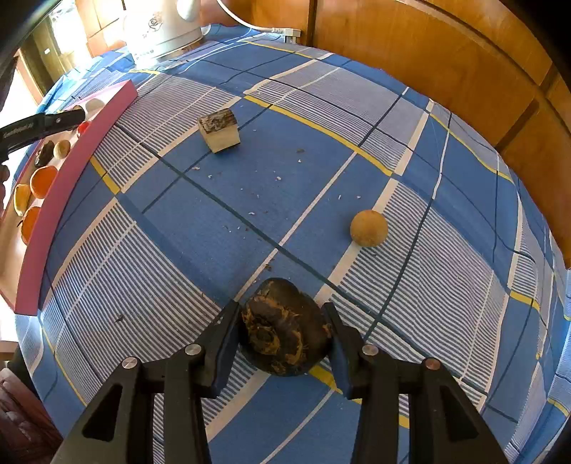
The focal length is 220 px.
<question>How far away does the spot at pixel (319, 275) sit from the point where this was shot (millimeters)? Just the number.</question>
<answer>130</answer>
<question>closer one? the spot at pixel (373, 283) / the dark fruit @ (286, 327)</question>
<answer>dark fruit @ (286, 327)</answer>
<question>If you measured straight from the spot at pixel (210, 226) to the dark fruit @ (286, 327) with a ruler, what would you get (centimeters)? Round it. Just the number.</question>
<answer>8</answer>
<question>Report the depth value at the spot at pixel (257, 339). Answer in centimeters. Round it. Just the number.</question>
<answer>9</answer>
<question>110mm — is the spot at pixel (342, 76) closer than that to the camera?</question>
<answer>no</answer>
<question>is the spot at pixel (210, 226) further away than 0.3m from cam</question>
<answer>no</answer>
